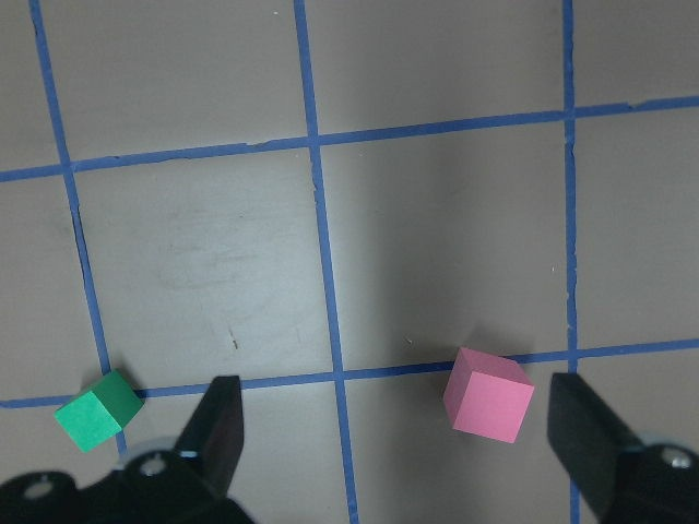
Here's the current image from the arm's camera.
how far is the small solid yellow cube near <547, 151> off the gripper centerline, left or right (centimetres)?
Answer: not found
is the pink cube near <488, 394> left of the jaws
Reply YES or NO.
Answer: NO
